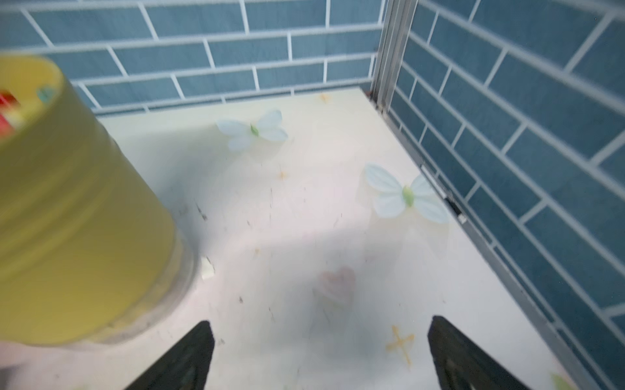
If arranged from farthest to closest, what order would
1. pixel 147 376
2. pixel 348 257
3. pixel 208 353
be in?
pixel 348 257 > pixel 208 353 > pixel 147 376

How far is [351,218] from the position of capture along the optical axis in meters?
0.254

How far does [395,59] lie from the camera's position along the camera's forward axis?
1.299 ft

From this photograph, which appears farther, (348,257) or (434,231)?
(434,231)

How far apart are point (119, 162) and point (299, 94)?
0.342 metres

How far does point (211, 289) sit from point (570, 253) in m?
0.342

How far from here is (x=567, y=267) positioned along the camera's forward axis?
214 millimetres

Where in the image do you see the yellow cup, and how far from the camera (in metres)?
(67,215), 0.100 metres

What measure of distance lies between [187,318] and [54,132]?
0.156 meters

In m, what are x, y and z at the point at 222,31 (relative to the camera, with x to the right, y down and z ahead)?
(-0.134, -0.230, 0.320)

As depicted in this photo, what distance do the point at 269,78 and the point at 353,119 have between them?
162 mm

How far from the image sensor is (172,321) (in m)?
0.188

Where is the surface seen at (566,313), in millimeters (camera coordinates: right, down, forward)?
(257, 107, 223)

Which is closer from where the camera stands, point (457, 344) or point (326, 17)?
point (457, 344)

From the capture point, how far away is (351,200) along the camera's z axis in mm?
269

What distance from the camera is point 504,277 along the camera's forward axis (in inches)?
10.70

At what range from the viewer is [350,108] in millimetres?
390

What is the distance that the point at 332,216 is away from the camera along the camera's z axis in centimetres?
25.5
